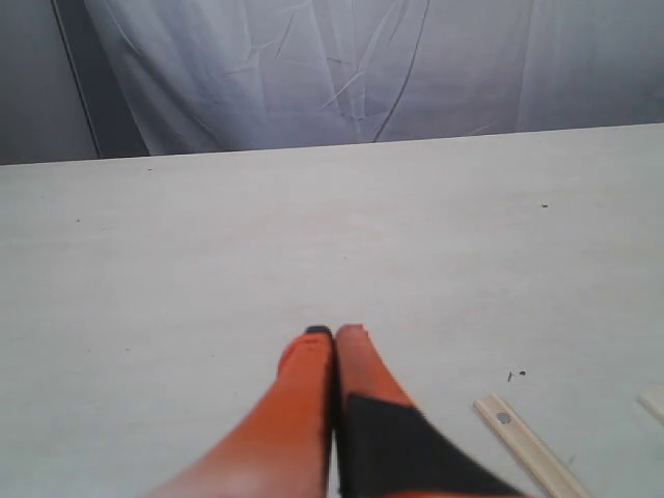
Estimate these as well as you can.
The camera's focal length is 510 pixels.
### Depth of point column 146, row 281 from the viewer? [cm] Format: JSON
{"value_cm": 45}

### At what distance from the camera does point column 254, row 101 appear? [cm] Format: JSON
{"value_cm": 81}

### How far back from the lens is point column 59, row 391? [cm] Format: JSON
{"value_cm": 35}

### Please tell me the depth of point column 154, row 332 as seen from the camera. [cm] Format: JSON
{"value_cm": 40}

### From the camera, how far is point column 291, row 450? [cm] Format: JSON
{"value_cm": 7}

